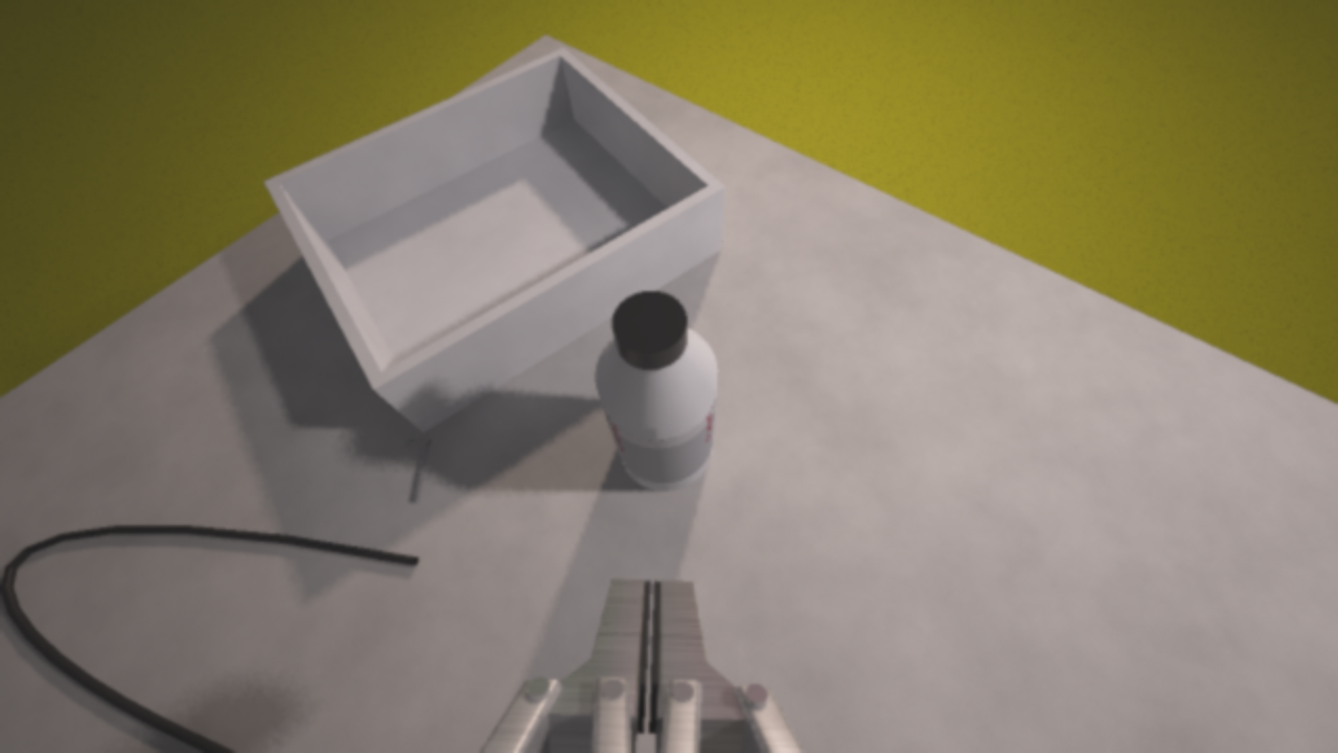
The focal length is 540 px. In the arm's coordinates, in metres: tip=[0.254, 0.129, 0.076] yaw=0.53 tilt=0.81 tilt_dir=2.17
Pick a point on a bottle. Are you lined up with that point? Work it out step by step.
Bottle: pixel (659, 392)
Where the gripper would land, going straight down: (672, 634)
Gap right in the image ~ -0.002 m
Gap up in the image ~ 0.085 m
Image right, in the arm's axes = (cos(yaw), sin(yaw)) = (cos(0.53), sin(0.53)) = (0.863, 0.506)
Image up, in the arm's axes = (-sin(yaw), cos(yaw)) = (-0.506, 0.863)
Move = gap right * image right + gap up * image up = -0.002 * (0.863, 0.506) + 0.085 * (-0.506, 0.863) = (-0.045, 0.072) m
Target = tip + move = (0.254, 0.129) + (-0.045, 0.072) = (0.209, 0.201) m
Distance to move = sqrt((-0.045)**2 + 0.072**2) = 0.085 m
Lined up (within 0.02 m)? 0.085 >= 0.02, so no
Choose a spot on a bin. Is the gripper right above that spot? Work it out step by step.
Bin: pixel (496, 231)
Where the gripper would land, going straight down: (672, 634)
Gap right in the image ~ -0.141 m
Gap up in the image ~ 0.277 m
Image right, in the arm's axes = (cos(yaw), sin(yaw)) = (cos(0.53), sin(0.53)) = (0.863, 0.506)
Image up, in the arm's axes = (-sin(yaw), cos(yaw)) = (-0.506, 0.863)
Move = gap right * image right + gap up * image up = -0.141 * (0.863, 0.506) + 0.277 * (-0.506, 0.863) = (-0.262, 0.168) m
Target = tip + move = (0.254, 0.129) + (-0.262, 0.168) = (-0.008, 0.297) m
Distance to move = sqrt((-0.262)**2 + 0.168**2) = 0.311 m
Lined up (within 0.02 m)? 0.311 >= 0.02, so no
